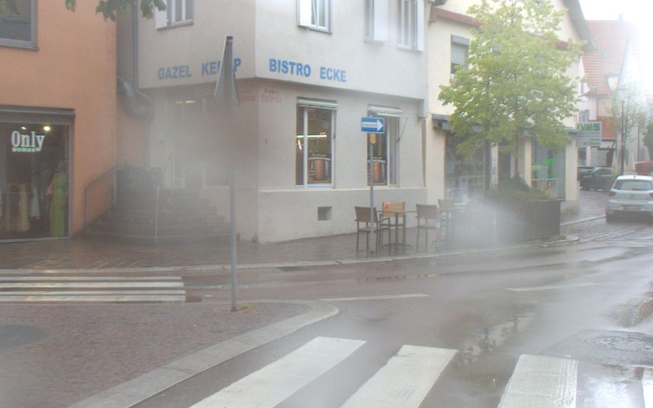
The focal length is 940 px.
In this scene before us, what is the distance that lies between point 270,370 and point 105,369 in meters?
1.29

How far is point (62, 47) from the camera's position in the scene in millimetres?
21273

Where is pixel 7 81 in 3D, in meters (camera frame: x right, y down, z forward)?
(-6.95, -2.54, 20.36)

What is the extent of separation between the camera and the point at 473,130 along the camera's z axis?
2361 cm

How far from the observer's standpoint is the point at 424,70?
84.9 ft

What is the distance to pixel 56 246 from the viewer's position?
19821mm

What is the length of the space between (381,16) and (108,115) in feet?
23.4

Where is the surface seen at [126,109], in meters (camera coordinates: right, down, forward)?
(-4.92, -2.22, 23.05)

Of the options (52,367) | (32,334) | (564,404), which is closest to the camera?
(564,404)

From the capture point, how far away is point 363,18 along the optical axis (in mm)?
23288

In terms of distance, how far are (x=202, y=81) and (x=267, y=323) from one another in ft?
40.6

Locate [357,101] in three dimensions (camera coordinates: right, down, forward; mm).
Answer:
(778, -2458, 23553)

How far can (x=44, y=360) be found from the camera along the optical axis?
24.8ft

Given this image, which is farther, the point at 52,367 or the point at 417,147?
the point at 417,147

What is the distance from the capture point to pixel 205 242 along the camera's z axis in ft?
66.3

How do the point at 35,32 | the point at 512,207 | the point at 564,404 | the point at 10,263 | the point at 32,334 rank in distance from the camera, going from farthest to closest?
the point at 512,207 > the point at 35,32 > the point at 10,263 > the point at 32,334 > the point at 564,404

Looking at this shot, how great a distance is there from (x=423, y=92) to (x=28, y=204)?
35.4 feet

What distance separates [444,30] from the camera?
90.7 feet

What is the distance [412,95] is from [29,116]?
1001cm

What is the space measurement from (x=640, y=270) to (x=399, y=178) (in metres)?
10.3

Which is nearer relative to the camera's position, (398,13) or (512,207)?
(512,207)

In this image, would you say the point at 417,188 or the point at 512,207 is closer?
the point at 512,207

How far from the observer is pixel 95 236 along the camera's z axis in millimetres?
21136
